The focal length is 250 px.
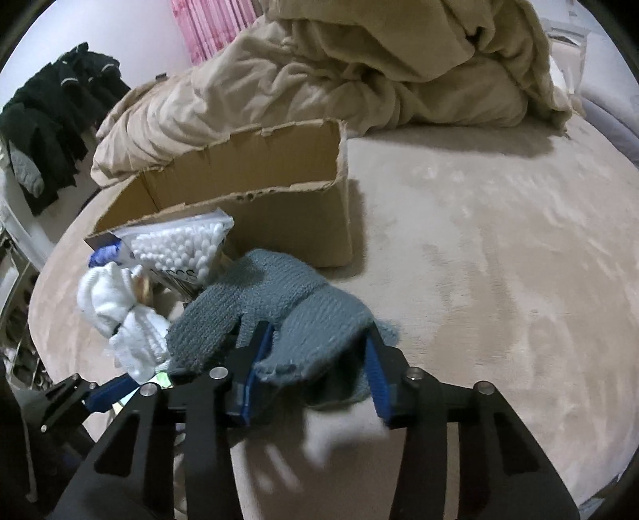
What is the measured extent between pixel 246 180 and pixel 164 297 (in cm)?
14.3

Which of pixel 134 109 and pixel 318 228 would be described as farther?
pixel 134 109

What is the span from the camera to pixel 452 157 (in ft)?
0.785

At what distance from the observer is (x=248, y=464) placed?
10.0 cm

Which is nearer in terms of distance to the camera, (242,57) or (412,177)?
(412,177)

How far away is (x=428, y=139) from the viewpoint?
0.278m

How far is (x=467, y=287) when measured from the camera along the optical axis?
0.136 metres

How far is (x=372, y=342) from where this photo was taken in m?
0.092

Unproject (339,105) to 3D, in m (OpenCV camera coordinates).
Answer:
(0.034, -0.224, 0.301)

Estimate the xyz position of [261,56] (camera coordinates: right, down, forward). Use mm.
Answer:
(-81, -311, 269)

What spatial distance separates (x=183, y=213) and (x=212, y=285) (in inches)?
1.88

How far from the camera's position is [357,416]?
4.23 inches

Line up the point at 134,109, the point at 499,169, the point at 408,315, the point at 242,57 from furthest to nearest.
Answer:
the point at 134,109, the point at 242,57, the point at 499,169, the point at 408,315

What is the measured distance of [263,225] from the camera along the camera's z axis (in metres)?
0.138

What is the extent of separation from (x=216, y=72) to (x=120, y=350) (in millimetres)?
378

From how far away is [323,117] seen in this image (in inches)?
12.28

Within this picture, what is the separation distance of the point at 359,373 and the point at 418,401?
46 millimetres
